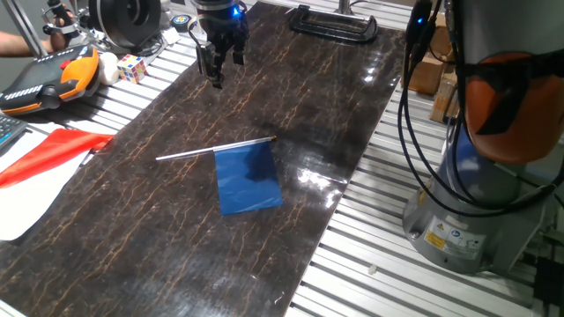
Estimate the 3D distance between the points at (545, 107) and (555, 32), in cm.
8.0
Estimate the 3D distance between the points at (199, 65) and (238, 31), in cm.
13.5
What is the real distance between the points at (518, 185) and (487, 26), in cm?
20.2
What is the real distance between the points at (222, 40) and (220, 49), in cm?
1.8
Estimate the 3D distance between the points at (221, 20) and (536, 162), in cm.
51.9
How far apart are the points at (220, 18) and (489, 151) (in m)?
0.470
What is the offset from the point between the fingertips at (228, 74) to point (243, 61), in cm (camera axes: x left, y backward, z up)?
-2.9, -1.6, 3.1
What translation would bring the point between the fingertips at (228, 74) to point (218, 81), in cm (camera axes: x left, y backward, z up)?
1.5, 4.4, -2.3
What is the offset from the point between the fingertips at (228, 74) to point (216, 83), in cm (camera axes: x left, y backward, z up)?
1.8, 4.4, -2.6
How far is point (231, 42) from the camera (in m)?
0.772
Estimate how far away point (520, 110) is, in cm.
45.6
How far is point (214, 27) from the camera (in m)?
0.705
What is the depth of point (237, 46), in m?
0.820
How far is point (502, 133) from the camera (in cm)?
47.5
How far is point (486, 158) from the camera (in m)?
0.506
